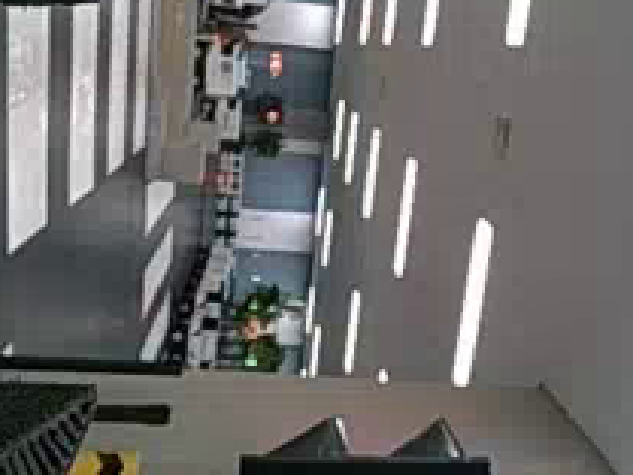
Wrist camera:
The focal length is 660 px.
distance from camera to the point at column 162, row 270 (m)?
Approximately 8.23 metres
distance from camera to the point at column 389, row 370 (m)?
Approximately 6.90 metres
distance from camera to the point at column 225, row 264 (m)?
Approximately 12.11 metres
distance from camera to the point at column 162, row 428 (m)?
Approximately 2.83 metres
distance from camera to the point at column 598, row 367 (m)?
Approximately 2.91 metres
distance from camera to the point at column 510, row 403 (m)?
Approximately 3.22 metres
